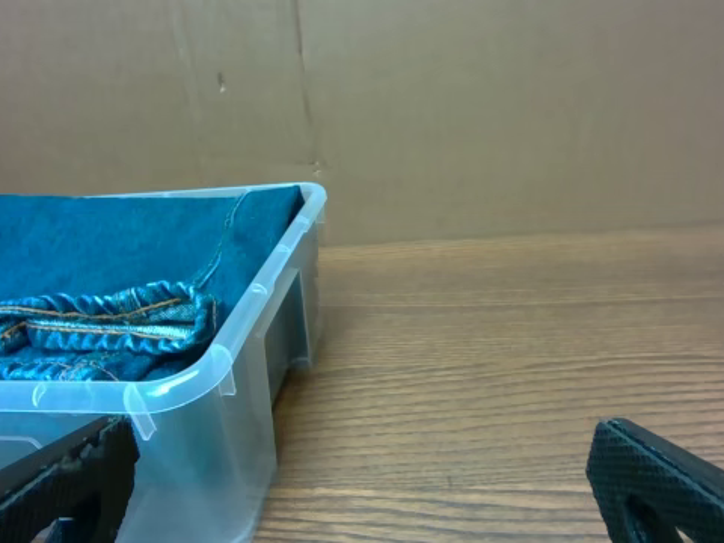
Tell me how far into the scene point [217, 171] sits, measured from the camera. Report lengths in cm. I'd estimate 60.9 centimetres.
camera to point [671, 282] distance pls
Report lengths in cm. 48.2 centimetres from the camera.
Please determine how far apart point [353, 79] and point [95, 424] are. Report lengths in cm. About 53.6 centimetres apart.
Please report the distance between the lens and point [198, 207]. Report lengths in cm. Around 41.2 centimetres.
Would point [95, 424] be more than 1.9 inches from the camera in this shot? Yep
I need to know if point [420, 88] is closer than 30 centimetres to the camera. Nope
